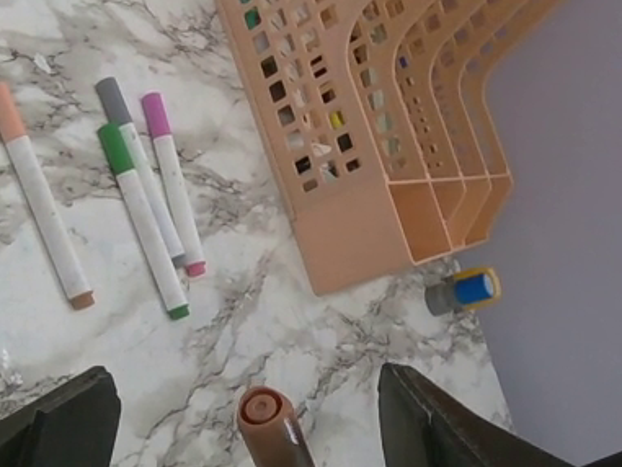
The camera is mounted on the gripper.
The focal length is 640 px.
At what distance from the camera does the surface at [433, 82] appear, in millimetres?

It's 721 millimetres away.

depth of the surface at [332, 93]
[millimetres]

It's roughly 499 millimetres from the lens.

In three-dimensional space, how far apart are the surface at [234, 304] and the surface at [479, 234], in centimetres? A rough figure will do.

Close to 40 centimetres.

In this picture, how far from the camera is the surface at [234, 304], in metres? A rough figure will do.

Somewhere near 0.43 metres.

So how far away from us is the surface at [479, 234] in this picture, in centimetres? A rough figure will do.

It's 74 centimetres away.

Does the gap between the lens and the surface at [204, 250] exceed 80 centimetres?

No

